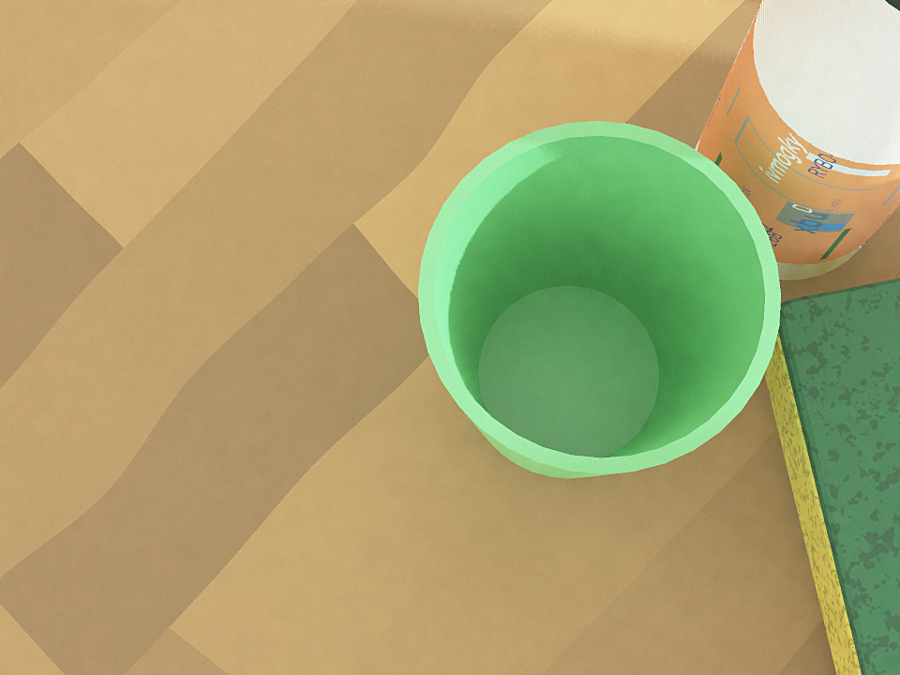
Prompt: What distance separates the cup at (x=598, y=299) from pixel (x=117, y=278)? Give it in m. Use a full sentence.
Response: The estimated distance from pixel (x=117, y=278) to the cup at (x=598, y=299) is 0.115 m.

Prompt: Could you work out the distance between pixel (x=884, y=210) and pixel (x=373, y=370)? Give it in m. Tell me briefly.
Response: Pixel (x=884, y=210) and pixel (x=373, y=370) sit about 0.123 m from each other.

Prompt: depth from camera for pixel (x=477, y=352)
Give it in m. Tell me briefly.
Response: The camera sees pixel (x=477, y=352) at a depth of 0.405 m.

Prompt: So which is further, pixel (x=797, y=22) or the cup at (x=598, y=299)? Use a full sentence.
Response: Comparing how far pixel (x=797, y=22) and the cup at (x=598, y=299) are from the camera, the farther is the cup at (x=598, y=299).

